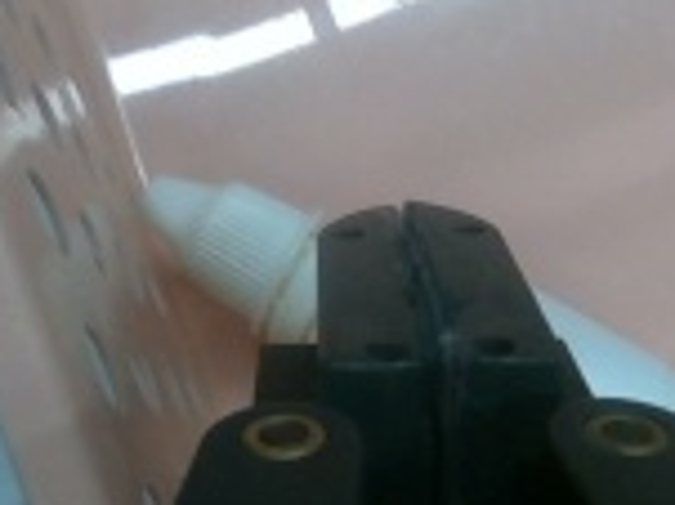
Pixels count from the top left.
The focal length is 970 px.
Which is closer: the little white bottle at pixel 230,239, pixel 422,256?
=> Pixel 422,256.
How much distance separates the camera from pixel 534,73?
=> 6.5 in.
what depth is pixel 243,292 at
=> 5.4 in.
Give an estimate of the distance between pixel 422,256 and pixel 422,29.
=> 2.8 in.
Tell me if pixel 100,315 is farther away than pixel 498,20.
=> No.
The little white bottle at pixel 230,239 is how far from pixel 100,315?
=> 1.6 in.
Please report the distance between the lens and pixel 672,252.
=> 6.3 in.
